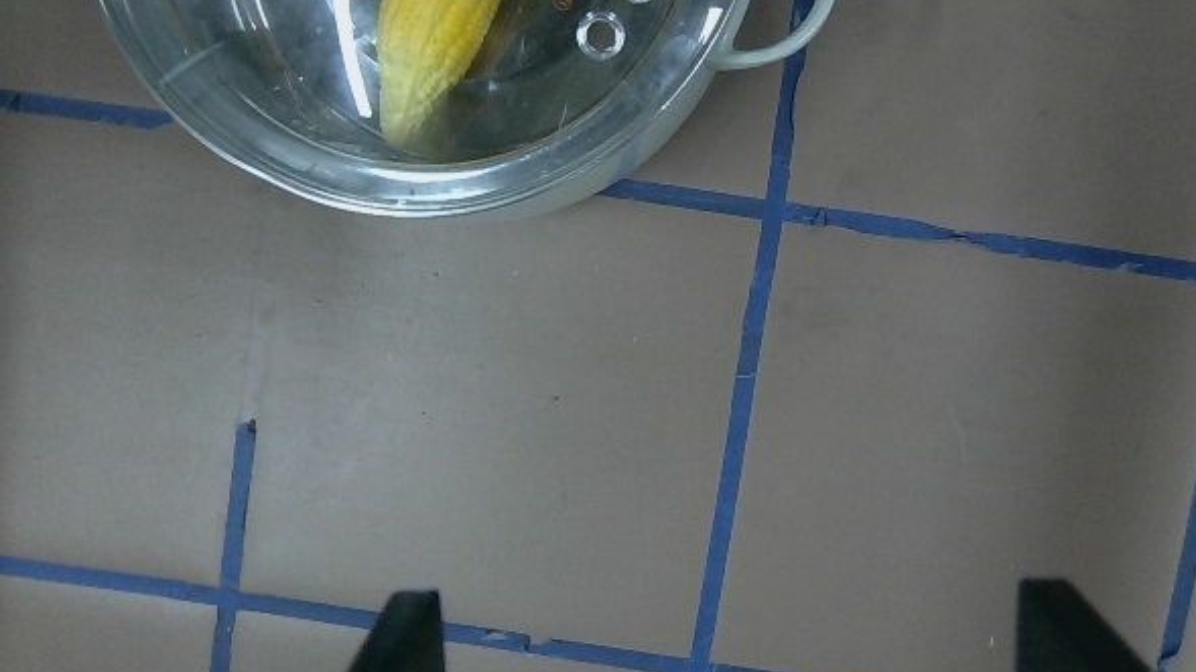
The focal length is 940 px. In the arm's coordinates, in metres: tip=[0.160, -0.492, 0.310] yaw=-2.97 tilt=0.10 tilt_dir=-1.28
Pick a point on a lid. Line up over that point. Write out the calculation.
Lid: at (244, 21)
Spot straight below the gripper: (688, 371)
Error right in the picture ~ -0.181 m
Error up in the picture ~ 0.158 m
Picture right, in the arm's axes = (cos(yaw), sin(yaw)) = (cos(-2.97), sin(-2.97)) = (-0.985, -0.171)
Picture up, in the arm's axes = (-sin(yaw), cos(yaw)) = (0.171, -0.985)
Move = error right * picture right + error up * picture up = -0.181 * (-0.985, -0.171) + 0.158 * (0.171, -0.985) = (0.205, -0.125) m
Target = tip + move = (0.160, -0.492) + (0.205, -0.125) = (0.365, -0.617) m
Length of the move = sqrt(0.205**2 + (-0.125)**2) = 0.240 m
Lined up already (within 0.02 m)? 0.240 >= 0.02, so no
